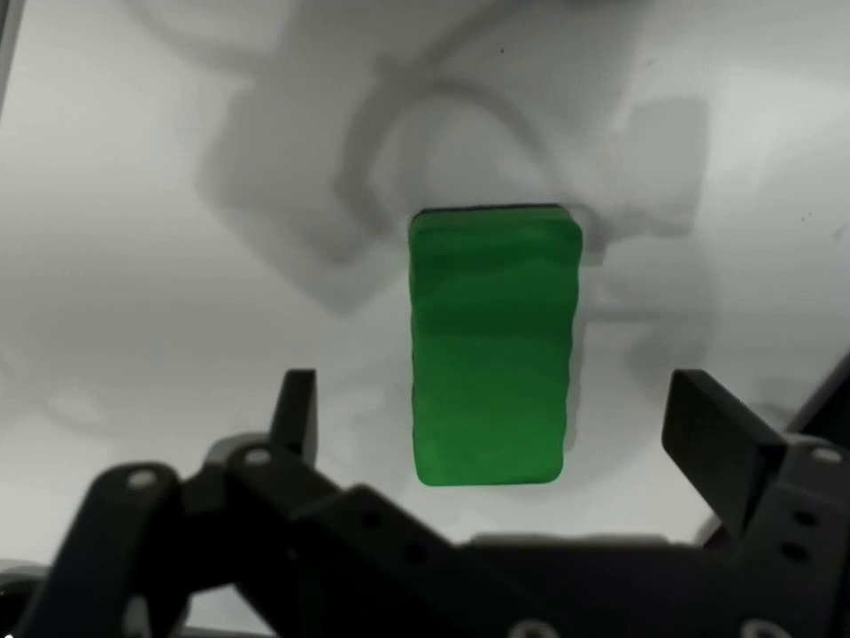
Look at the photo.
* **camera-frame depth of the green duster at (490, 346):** 0.221 metres
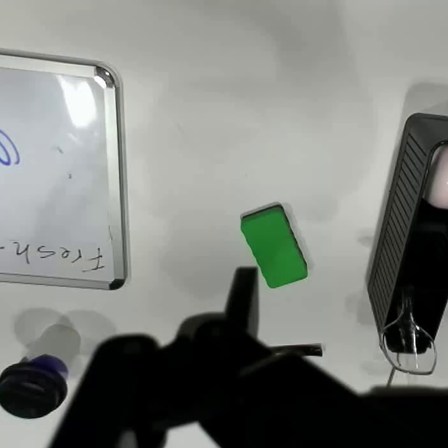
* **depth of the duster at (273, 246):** 0.582 metres
